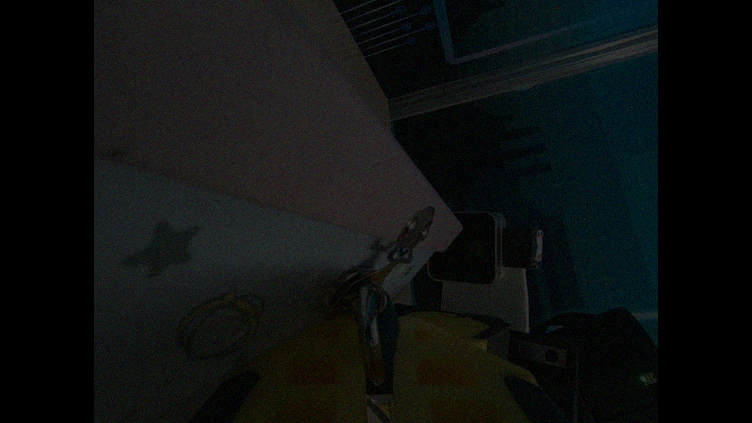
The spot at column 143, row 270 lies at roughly 1.8 inches from the camera.
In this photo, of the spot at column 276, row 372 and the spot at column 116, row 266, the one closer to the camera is the spot at column 116, row 266.
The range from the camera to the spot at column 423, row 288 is 27.7 inches.
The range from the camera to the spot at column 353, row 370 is 2.5 inches.
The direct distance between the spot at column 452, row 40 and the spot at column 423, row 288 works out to 19.0 inches.
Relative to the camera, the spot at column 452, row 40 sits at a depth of 25.1 inches.
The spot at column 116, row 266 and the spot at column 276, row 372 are 1.3 inches apart.
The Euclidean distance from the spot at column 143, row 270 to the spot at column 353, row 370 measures 1.6 inches.
